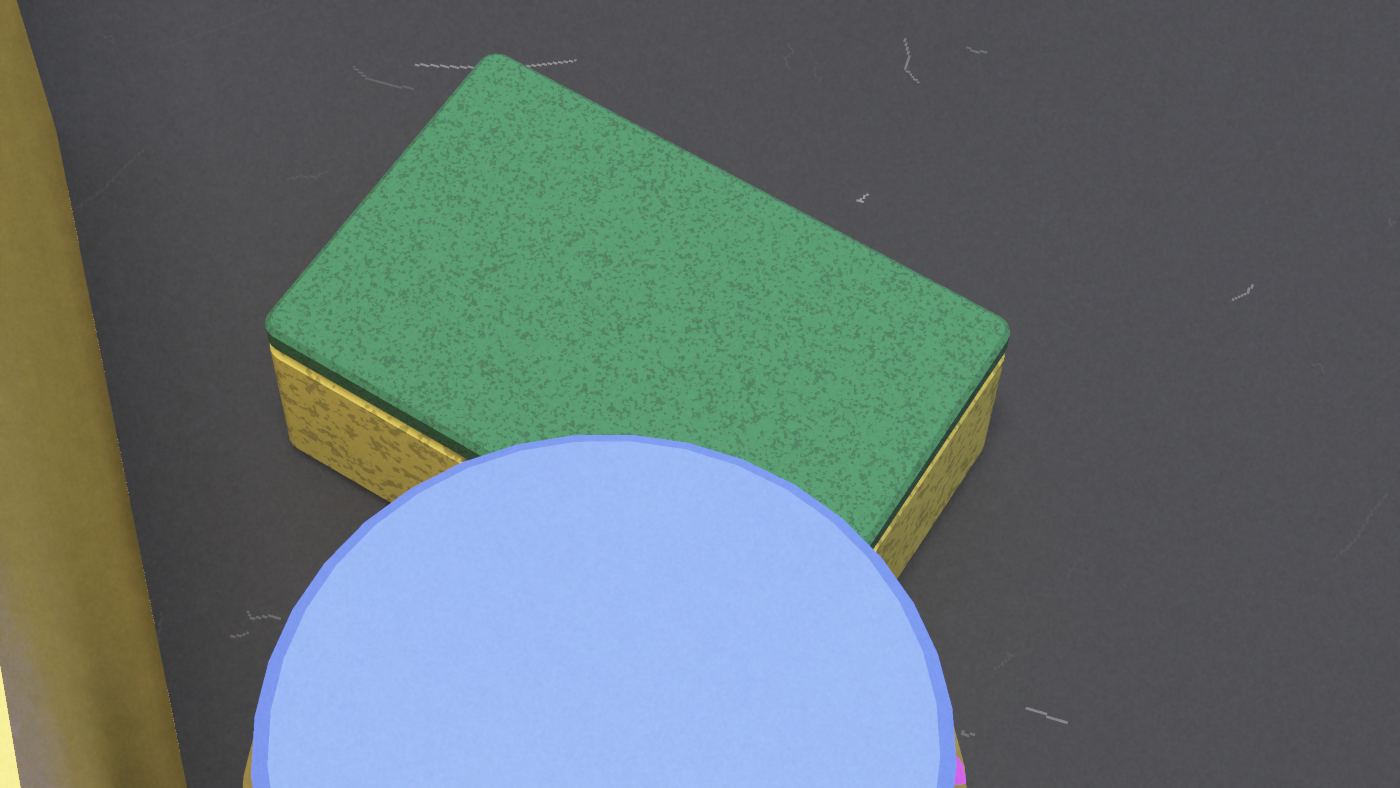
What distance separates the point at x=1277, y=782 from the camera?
around 18.2in
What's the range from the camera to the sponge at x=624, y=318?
around 18.0in
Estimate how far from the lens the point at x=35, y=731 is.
around 9.6in
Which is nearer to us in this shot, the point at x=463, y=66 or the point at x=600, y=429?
the point at x=600, y=429
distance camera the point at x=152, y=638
around 17.9in
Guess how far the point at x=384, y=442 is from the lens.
around 18.2in
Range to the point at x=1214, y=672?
around 18.6in
